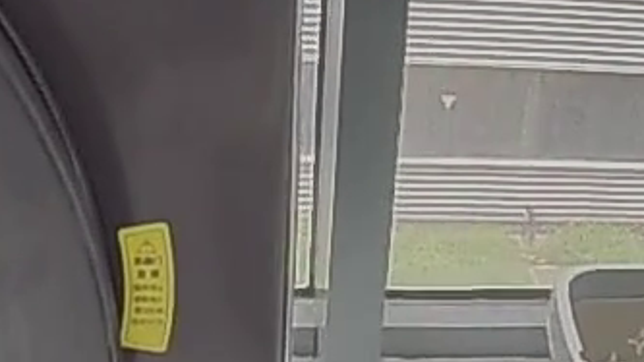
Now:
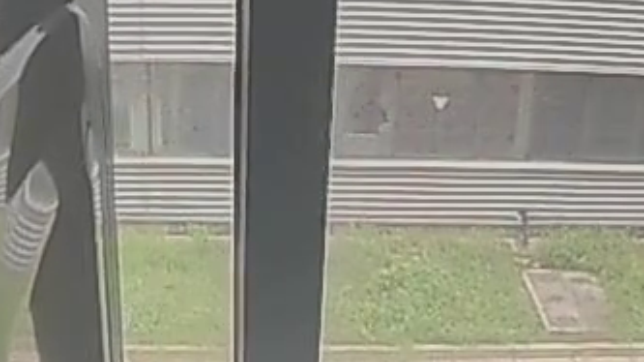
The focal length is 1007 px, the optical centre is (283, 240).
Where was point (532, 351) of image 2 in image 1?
[556, 254]
